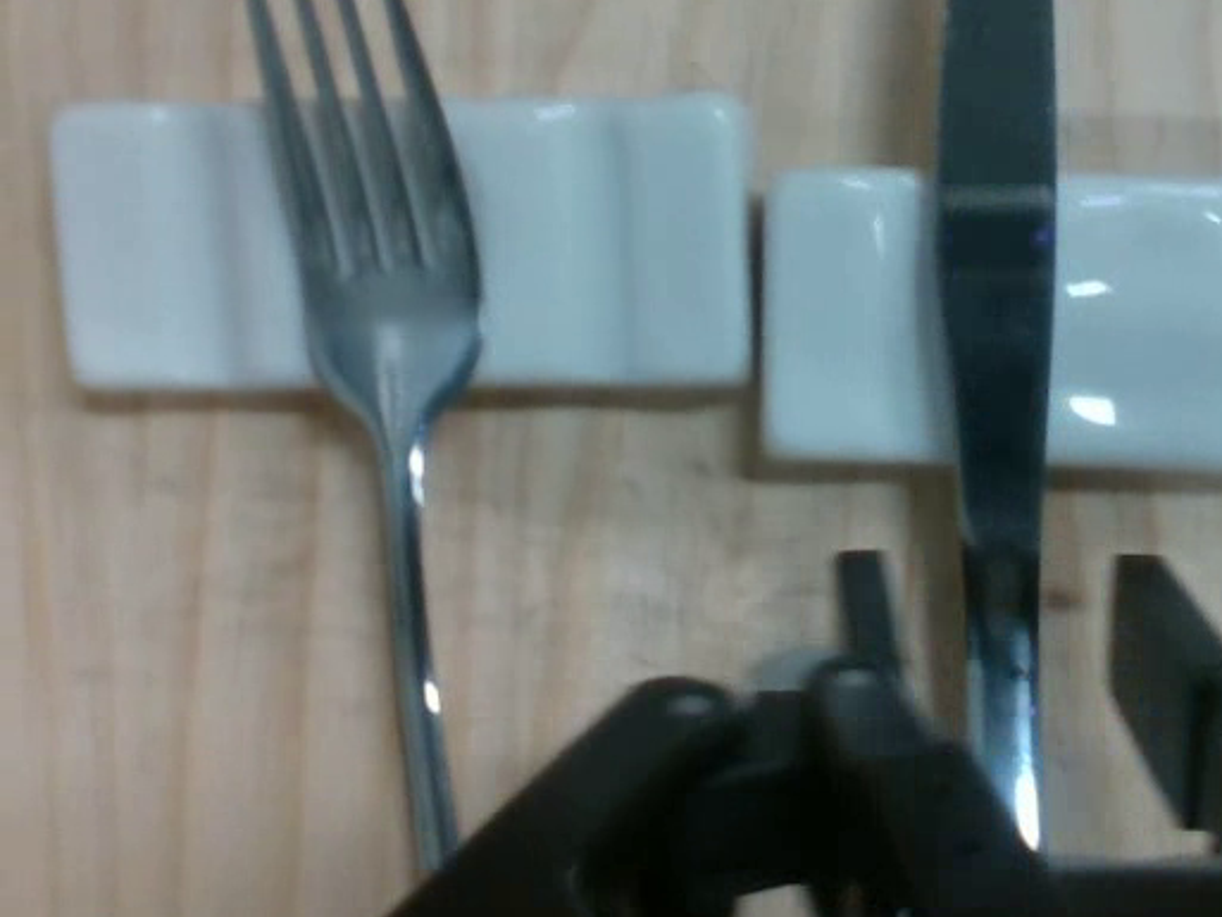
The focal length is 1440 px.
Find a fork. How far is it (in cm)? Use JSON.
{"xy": [368, 303], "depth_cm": 22.3}
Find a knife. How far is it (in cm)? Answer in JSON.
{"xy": [992, 279], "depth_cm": 21.7}
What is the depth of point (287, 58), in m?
0.244
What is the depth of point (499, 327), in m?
0.225
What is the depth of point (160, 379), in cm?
23.0
